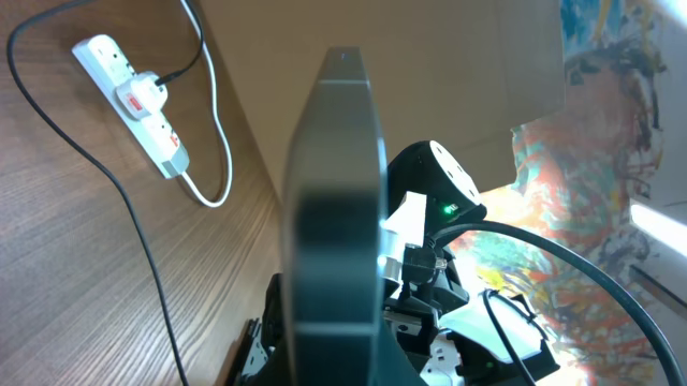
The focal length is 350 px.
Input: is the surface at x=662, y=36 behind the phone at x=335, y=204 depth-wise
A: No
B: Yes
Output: B: Yes
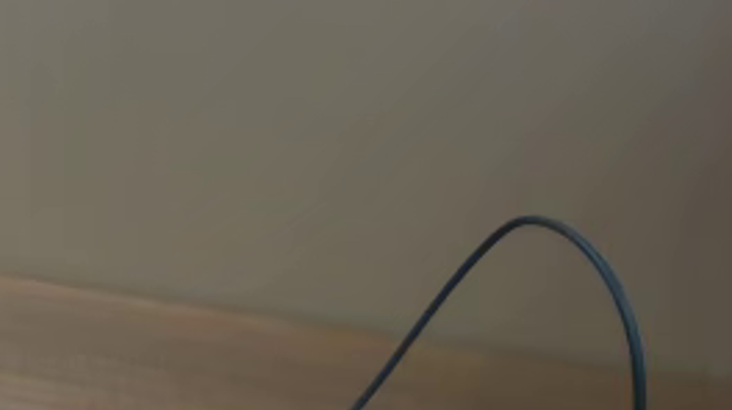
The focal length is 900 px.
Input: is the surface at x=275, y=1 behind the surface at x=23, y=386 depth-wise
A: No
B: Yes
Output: B: Yes
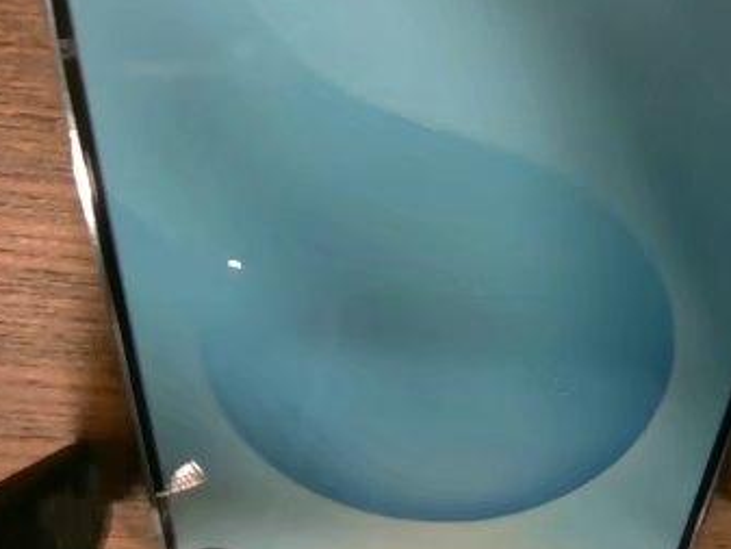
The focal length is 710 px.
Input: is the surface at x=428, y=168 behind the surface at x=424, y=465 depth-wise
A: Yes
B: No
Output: B: No
